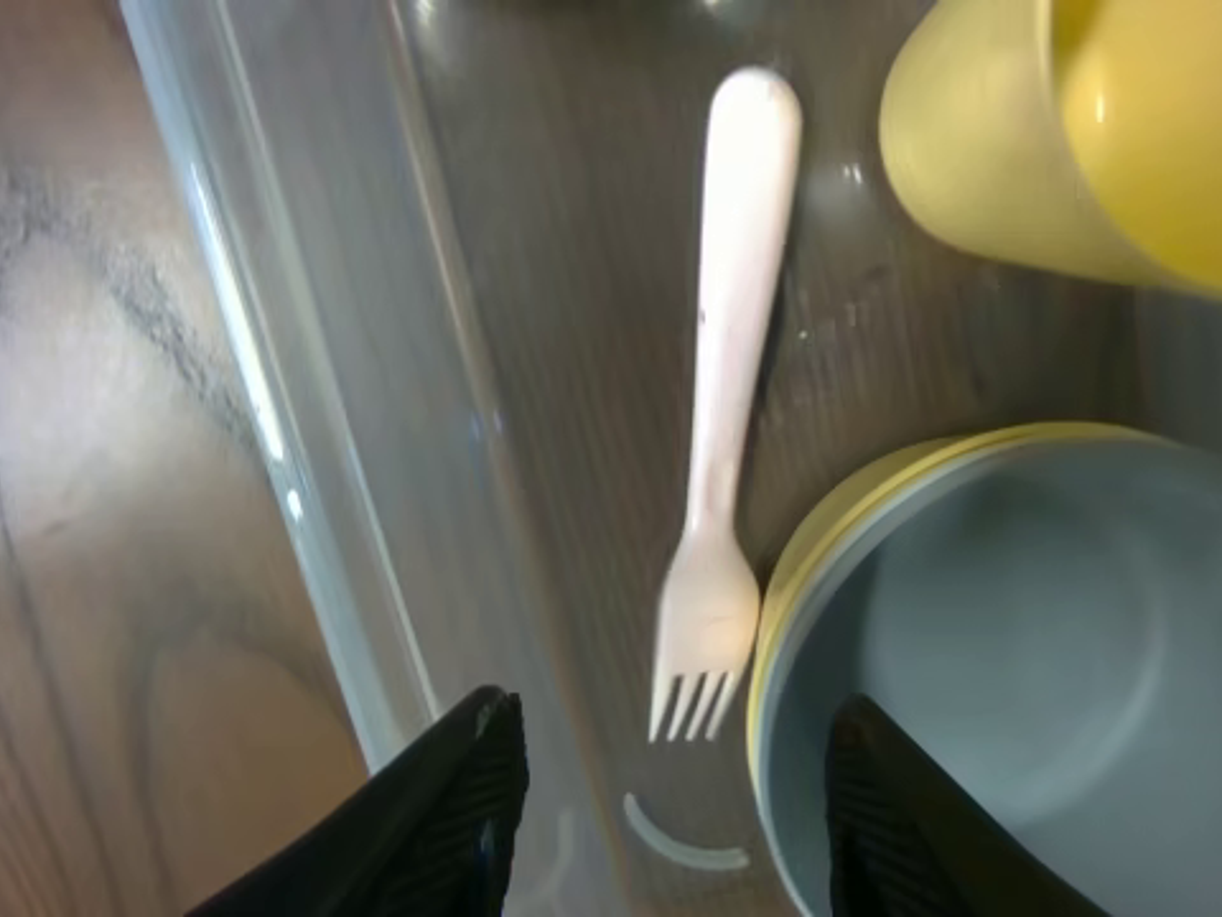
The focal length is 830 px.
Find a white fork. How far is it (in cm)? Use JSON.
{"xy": [754, 128], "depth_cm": 18.0}
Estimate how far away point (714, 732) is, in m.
0.215
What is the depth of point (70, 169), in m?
0.178
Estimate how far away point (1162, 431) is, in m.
0.215
